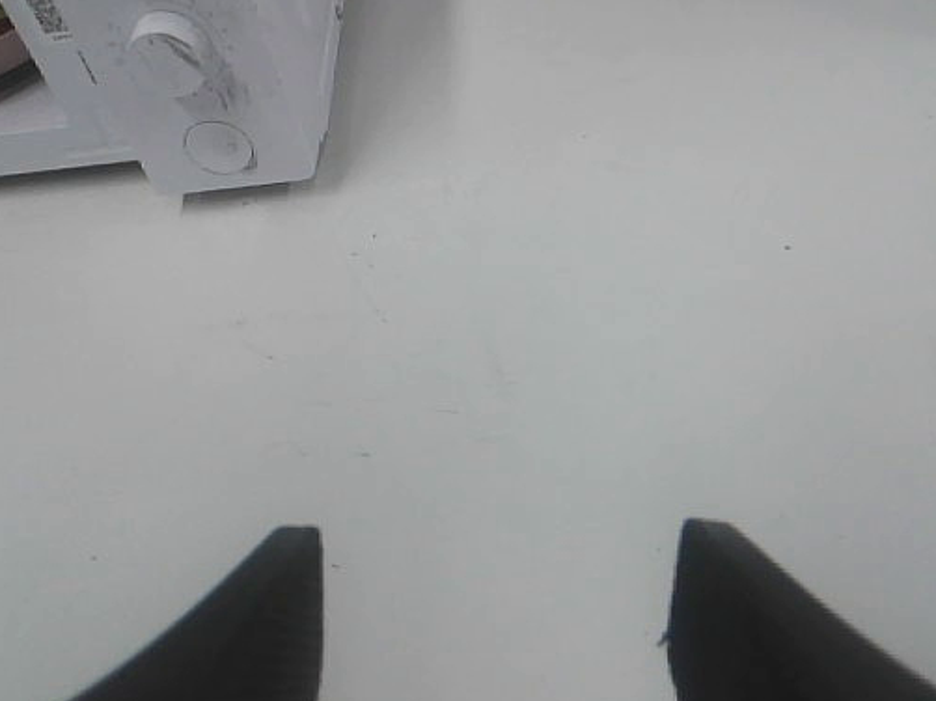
**Question:** If the round button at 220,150 moves to the left, does it get farther from the gripper?
**Answer:** Yes.

**Question:** Which direction, right or left, takes the gripper closer to the microwave at 166,53?
**Answer:** Left.

**Question:** Does a forward translation of 0.7 m carry the gripper's fingertips past the point level with the round button?
**Answer:** Yes.

**Question:** Will the fingertips go beyond the microwave at 166,53 if the gripper is pushed forward 0.2 m?
**Answer:** No.

